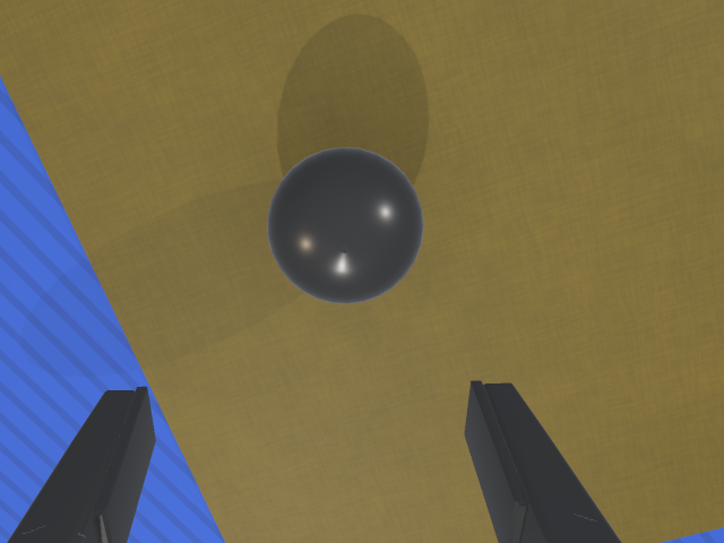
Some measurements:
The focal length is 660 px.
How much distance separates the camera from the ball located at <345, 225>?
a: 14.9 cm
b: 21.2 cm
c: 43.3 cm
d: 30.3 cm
b: 21.2 cm
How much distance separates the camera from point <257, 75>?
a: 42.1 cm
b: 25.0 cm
b: 25.0 cm
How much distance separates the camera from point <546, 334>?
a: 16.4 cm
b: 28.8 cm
b: 28.8 cm
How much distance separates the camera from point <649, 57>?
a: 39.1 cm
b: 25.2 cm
b: 25.2 cm
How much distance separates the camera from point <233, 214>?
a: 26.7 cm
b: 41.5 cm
a: 26.7 cm
